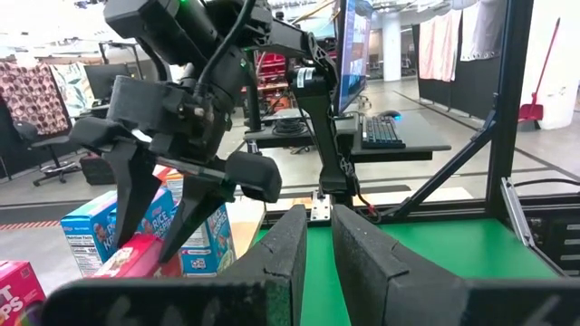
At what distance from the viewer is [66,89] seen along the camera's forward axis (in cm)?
452.9

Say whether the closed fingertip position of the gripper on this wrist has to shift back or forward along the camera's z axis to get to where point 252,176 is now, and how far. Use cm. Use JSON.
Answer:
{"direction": "forward", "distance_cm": 11.7}

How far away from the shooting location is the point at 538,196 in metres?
0.722

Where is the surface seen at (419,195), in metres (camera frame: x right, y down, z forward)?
(0.304, 0.071, 0.704)

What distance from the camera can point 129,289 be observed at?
35mm

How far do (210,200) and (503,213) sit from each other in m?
0.705

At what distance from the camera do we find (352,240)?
78 millimetres

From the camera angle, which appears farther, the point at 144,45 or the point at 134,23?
the point at 144,45

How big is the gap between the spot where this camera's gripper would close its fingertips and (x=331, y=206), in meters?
0.705

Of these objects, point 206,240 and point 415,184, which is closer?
point 206,240

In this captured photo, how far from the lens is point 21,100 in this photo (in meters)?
4.207

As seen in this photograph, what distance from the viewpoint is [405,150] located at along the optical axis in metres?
1.090

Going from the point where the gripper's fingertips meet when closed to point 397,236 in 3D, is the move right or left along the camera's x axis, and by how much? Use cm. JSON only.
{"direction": "right", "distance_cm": 23.2}

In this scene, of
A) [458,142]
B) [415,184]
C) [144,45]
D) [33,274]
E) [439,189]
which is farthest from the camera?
[458,142]

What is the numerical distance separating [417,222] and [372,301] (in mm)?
721

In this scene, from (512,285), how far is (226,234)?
366 millimetres

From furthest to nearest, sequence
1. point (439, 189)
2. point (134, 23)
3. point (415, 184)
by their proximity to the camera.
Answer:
point (415, 184), point (439, 189), point (134, 23)

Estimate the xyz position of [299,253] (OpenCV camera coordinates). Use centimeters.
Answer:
(0.2, 2.1, 7.1)

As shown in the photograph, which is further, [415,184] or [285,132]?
[415,184]

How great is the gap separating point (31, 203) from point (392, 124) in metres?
4.171

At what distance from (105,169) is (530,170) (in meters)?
4.882

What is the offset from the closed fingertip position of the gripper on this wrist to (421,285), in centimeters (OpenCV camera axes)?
(1.1, 0.1, -6.2)

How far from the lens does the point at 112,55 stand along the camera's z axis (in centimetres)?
456.8

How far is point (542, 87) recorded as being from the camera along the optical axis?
3.949 metres

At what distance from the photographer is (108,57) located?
455.6 cm

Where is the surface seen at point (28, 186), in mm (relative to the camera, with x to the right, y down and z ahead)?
(-3653, 295, 4015)

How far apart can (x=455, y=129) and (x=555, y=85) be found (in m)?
1.296
